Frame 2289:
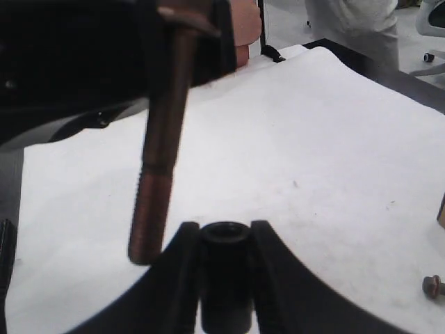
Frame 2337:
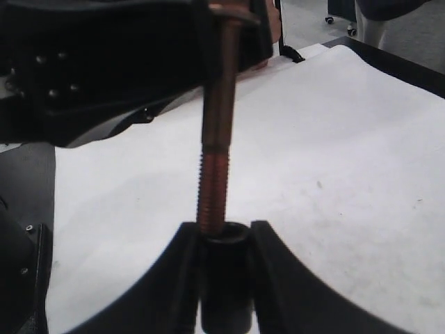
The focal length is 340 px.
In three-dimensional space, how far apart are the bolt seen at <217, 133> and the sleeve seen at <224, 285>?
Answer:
approximately 0.047 m
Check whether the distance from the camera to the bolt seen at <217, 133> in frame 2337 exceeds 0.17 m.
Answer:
no
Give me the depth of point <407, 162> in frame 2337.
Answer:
approximately 0.431 m
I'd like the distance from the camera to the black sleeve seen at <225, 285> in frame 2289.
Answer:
approximately 0.104 m
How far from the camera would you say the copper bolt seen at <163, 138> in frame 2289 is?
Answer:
approximately 0.085 m
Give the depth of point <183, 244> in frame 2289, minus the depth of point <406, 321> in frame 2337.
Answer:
-0.187 m
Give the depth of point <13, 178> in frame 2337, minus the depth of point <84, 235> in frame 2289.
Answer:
0.160 m
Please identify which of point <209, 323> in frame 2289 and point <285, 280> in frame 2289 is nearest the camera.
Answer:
point <285, 280> in frame 2289
